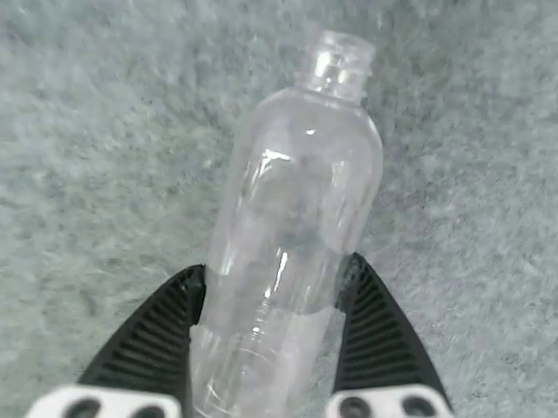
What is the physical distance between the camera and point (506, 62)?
0.181 metres

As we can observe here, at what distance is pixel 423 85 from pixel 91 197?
0.159 m

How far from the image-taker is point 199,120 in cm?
17.5

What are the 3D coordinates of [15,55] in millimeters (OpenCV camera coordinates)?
(-116, -66, 167)

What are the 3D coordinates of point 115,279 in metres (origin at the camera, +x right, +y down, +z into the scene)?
(-0.082, 0.034, 0.188)

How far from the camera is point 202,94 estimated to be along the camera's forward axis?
173 mm

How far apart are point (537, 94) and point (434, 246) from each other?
0.283ft

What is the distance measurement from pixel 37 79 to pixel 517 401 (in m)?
0.291

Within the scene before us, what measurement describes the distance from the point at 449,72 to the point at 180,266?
0.154m

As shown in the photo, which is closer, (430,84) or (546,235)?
(430,84)

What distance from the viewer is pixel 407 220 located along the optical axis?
194 millimetres

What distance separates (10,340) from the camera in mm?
191

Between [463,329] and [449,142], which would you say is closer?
[449,142]

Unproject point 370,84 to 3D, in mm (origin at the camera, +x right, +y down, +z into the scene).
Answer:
(38, -57, 179)

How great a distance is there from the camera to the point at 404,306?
205mm

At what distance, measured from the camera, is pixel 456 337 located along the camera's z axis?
21.1cm

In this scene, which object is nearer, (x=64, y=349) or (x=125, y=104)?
(x=125, y=104)

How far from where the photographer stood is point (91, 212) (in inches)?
7.14

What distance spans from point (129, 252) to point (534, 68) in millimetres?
208

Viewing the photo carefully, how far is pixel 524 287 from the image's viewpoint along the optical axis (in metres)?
0.207

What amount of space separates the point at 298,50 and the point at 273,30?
0.044ft
